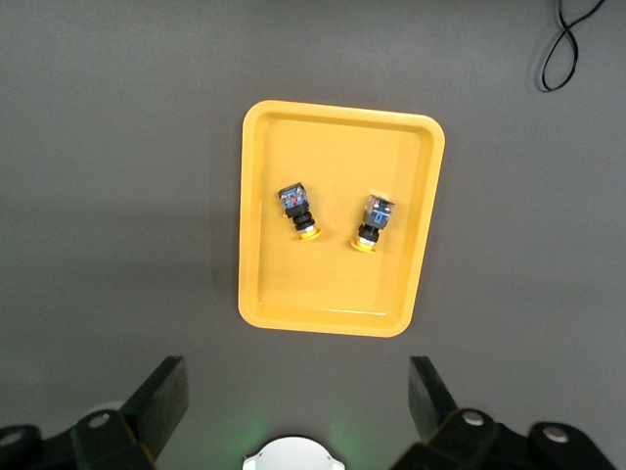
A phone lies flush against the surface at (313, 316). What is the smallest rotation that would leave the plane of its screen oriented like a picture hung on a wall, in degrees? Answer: 29 degrees
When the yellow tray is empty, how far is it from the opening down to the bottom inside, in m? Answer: 0.026 metres
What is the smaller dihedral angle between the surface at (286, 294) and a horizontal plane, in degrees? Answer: 1 degree
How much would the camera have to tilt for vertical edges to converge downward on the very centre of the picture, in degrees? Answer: 18 degrees
